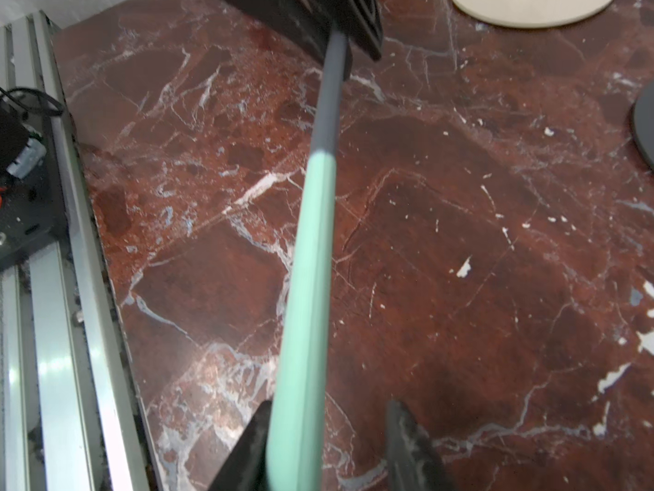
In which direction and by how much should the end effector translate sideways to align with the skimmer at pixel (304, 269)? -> Just about 0.7 centimetres to the left.
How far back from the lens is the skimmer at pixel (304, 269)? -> It's roughly 8.0 centimetres from the lens.
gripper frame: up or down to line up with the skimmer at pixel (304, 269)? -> It's up in the gripper's frame.
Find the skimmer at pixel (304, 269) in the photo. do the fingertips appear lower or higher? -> In the photo, the fingertips appear lower than the skimmer at pixel (304, 269).
